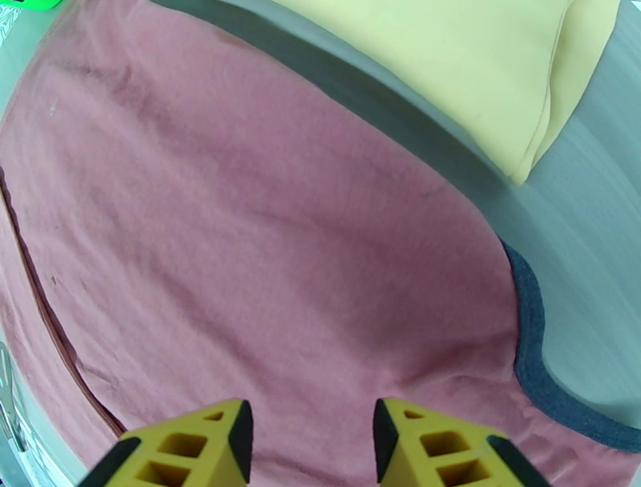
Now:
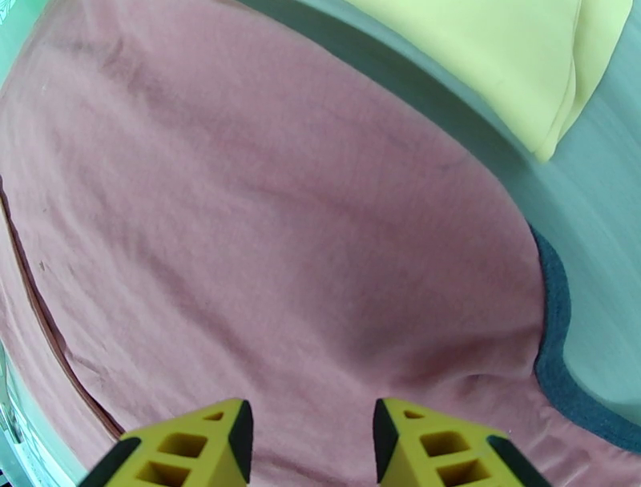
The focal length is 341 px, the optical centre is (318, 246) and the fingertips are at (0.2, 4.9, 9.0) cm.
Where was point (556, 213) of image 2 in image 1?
[532, 230]
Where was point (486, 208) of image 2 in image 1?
[463, 229]
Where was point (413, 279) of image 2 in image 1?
[399, 292]
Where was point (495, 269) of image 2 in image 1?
[472, 282]
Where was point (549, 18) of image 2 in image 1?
[527, 51]
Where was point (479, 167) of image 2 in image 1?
[456, 193]
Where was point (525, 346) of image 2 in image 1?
[502, 350]
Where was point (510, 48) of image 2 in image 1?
[489, 83]
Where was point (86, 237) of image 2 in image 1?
[98, 254]
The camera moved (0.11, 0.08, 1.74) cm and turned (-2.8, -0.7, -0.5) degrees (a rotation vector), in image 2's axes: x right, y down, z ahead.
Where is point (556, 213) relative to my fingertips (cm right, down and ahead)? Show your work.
In image 1: (532, 230)
Lens distortion: too large to triangulate
Estimated depth ≈ 11.4 cm
Right of the camera ≈ 10.0 cm
Down from the camera ≈ -1.4 cm
From the fingertips = (right, down, depth) - fingertips = (10.0, -1.4, 11.4) - (0.2, 4.9, 9.0) = (9.8, -6.3, 2.4) cm
Between the fingers? no
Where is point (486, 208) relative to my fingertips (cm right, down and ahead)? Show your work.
In image 1: (463, 229)
Lens distortion: too large to triangulate
Estimated depth ≈ 10.0 cm
Right of the camera ≈ 5.5 cm
Down from the camera ≈ -1.2 cm
From the fingertips = (right, down, depth) - fingertips = (5.5, -1.2, 10.0) - (0.2, 4.9, 9.0) = (5.3, -6.1, 1.0) cm
Between the fingers? no
